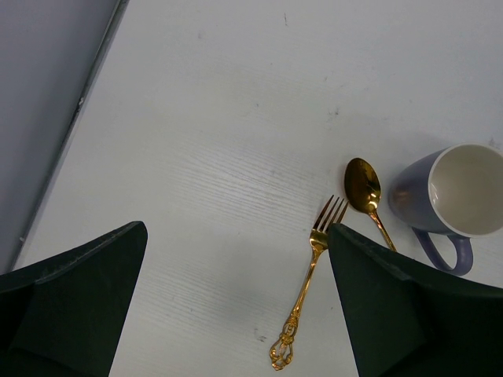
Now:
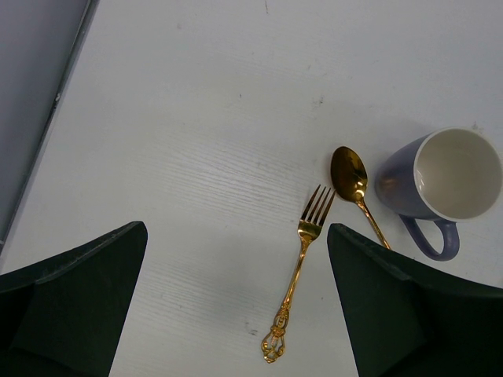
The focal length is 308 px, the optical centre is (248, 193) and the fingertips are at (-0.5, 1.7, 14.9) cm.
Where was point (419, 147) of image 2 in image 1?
[435, 161]
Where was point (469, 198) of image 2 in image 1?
[484, 214]
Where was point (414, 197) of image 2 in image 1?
[428, 211]
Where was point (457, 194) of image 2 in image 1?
[472, 209]
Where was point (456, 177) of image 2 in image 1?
[471, 193]
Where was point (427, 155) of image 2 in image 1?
[442, 170]
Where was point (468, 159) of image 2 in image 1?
[483, 174]
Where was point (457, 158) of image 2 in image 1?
[473, 173]
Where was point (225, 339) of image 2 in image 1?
[234, 344]
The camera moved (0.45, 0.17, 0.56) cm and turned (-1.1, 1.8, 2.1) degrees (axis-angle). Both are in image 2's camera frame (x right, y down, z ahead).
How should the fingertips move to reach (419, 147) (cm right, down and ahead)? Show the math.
Match in image 1: (435, 161)
Lens distortion: small
With the camera's turn undone = (435, 161) rotated by (1.1, -1.8, -2.1) degrees = (421, 149)
Parallax in x = 421 - 419 = 2 px, too small to triangulate
Depth ≈ 25.8 cm
Right of the camera ≈ 14.5 cm
Down from the camera ≈ -3.9 cm
Offset = (right, down, depth) - fingertips = (14.5, -3.9, 25.8) - (-0.5, 1.7, 14.9) = (15.0, -5.6, 10.9) cm
If I closed now, would that point be between the fingertips? no
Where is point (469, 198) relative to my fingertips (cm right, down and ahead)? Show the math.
Match in image 1: (484, 214)
Lens distortion: small
With the camera's turn undone = (484, 214) rotated by (1.1, -1.8, -2.1) degrees = (469, 199)
Parallax in y = 199 - 198 = 1 px, too small to triangulate
Depth ≈ 27.4 cm
Right of the camera ≈ 20.0 cm
Down from the camera ≈ 0.4 cm
Offset = (right, down, depth) - fingertips = (20.0, 0.4, 27.4) - (-0.5, 1.7, 14.9) = (20.5, -1.3, 12.5) cm
If I closed now, would that point be between the fingertips? no
